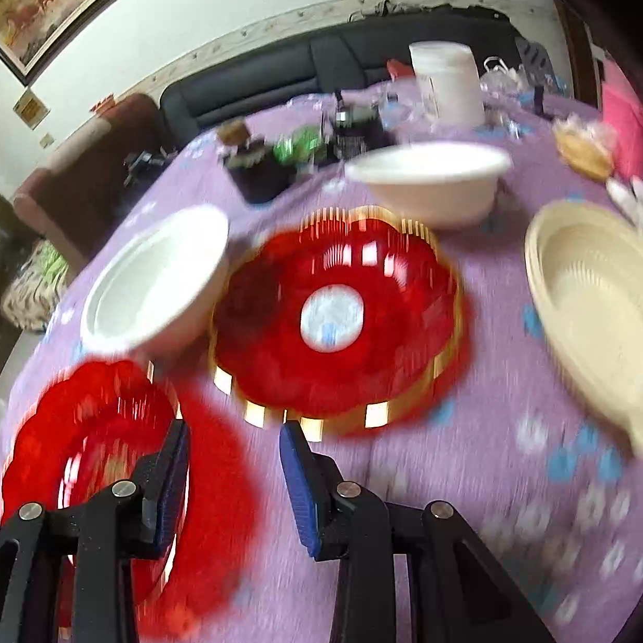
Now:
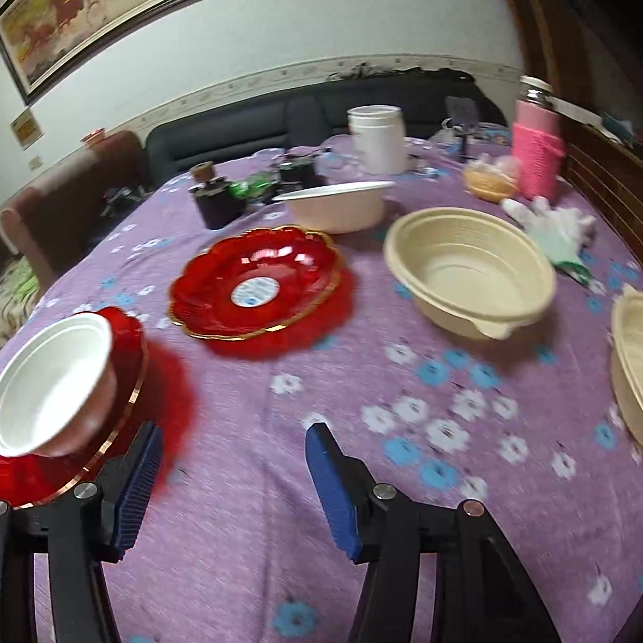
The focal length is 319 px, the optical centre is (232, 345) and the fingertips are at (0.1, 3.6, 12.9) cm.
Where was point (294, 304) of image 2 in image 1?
[397, 347]
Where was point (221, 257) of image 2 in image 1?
[278, 260]
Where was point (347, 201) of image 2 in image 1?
[461, 186]
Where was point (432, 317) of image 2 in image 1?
[565, 371]
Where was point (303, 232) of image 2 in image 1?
[396, 230]
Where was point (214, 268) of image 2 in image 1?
[270, 277]
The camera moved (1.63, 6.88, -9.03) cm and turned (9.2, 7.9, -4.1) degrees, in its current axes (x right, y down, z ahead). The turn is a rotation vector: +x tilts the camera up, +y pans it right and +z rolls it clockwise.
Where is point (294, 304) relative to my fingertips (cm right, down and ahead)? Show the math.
In image 1: (397, 347)
Lens distortion: noticeable, but triangulation still works here
With the camera's turn undone = (397, 347) rotated by (-9.2, -7.9, 4.1) degrees = (344, 407)
Shift in y = 407 − 304 = 103 px
Pixels from centre = 407 − 345 = 62 px
Depth = (focal length × move down − pixels from centre × move ahead) / shift = (319 × 6.88 − 62 × (-9.03)) / 103 = (2194.72 − (-559.86)) / 103 = 2754.58 / 103 = 26.7 cm
Right of the camera = (x − centre x) × depth / focal length = (294 − 232) × 26.7 / 319 = 5.2 cm
Down from the camera = (y − centre y) × depth / focal length = (304 − 345) × 26.7 / 319 = -3.4 cm
From the fingertips = (right, down, depth) − fingertips = (5.2, -3.4, 26.7) − (0.1, 3.6, 12.9) = (5.1, -7.0, 13.8) cm
Between the fingers? no
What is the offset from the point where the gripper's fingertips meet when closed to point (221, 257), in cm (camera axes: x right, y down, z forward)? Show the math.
In image 1: (278, 260)
Lens distortion: small
With the camera's turn undone = (278, 260) rotated by (-9.2, -7.9, 4.1) degrees = (237, 315)
Shift in y = 315 − 257 = 58 px
Pixels from centre = 315 − 345 = -30 px
Depth = (focal length × move down − pixels from centre × move ahead) / shift = (319 × 6.88 − (-30) × (-9.03)) / 58 = (2194.72 − 270.9) / 58 = 1923.82 / 58 = 33.2 cm
Right of the camera ≈ -1.2 cm
Down from the camera ≈ -9.4 cm
From the fingertips = (right, down, depth) − fingertips = (-1.2, -9.4, 33.2) − (0.1, 3.6, 12.9) = (-1.3, -13.0, 20.3) cm
Between the fingers? no
